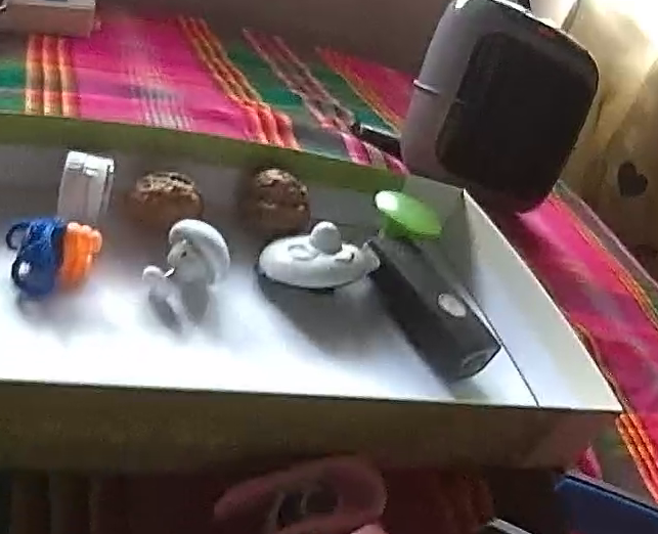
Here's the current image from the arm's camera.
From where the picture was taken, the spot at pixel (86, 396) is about 13.0 cm away.
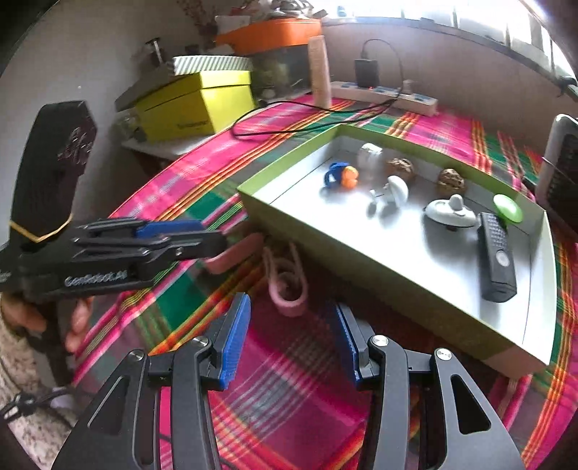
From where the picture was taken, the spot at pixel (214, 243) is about 14.8 cm away.
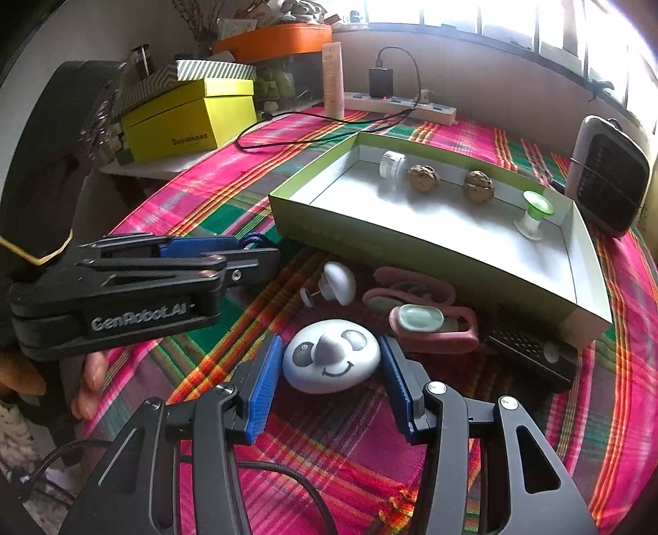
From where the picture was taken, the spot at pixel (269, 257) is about 13.9 cm away.
